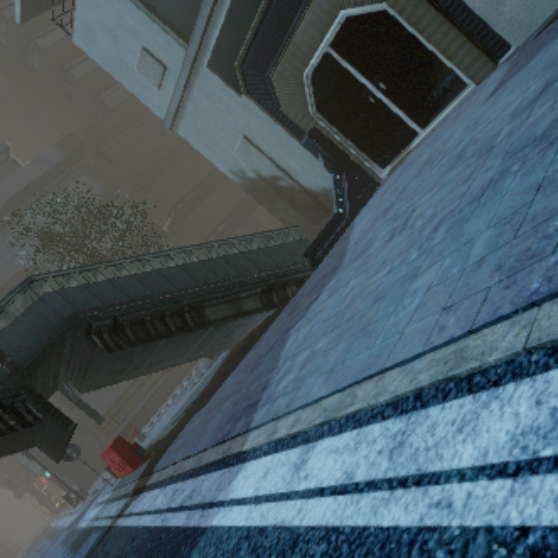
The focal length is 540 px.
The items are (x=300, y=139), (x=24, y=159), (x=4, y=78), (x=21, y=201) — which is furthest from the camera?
(x=24, y=159)

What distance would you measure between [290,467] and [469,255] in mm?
1930

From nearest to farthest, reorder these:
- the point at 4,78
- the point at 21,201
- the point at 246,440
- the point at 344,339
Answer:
1. the point at 344,339
2. the point at 246,440
3. the point at 21,201
4. the point at 4,78

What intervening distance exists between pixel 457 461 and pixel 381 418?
1.02 meters

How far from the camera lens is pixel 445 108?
1214cm

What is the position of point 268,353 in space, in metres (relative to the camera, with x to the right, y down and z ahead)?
(-0.17, 1.19, 8.57)

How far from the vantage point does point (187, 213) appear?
36514mm

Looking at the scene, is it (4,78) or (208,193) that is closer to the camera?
(208,193)

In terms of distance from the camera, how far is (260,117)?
49.8 ft

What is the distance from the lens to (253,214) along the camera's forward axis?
1454 inches

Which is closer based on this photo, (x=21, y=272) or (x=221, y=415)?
(x=221, y=415)

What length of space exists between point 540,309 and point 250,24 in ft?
42.3

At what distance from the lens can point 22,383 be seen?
910 centimetres

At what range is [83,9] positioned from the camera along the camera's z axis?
16117mm

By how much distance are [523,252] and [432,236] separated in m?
2.06

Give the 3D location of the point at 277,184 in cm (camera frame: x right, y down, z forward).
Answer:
(-7, -286, 1657)

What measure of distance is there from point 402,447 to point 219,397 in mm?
7486

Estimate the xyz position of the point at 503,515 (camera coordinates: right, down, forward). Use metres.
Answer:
(0.71, 0.75, 1.71)

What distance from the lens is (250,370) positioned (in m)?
8.97

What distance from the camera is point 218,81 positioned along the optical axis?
597 inches

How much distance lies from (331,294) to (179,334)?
4.53 meters

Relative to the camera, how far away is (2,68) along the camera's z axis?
40409mm

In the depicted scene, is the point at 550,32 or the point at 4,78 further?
the point at 4,78
